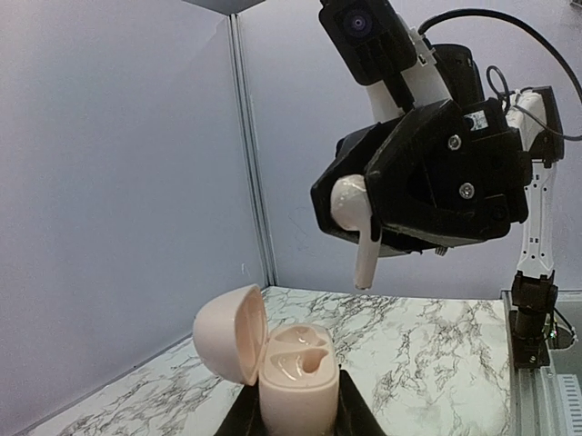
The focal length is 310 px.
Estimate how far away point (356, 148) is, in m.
0.115
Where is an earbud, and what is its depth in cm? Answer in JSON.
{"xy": [350, 202], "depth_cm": 8.8}
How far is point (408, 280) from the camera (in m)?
0.797
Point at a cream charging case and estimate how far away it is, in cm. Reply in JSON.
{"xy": [292, 361], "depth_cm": 7.3}
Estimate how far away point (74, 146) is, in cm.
50.7
